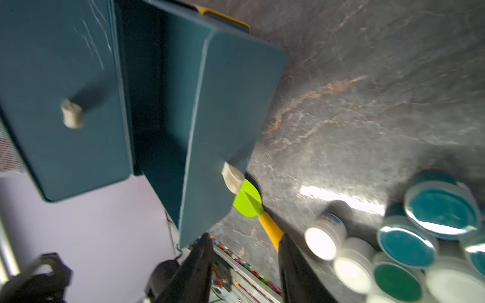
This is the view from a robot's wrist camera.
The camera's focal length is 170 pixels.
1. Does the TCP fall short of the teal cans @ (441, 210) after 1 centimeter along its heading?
Yes.
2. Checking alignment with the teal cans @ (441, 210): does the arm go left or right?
right
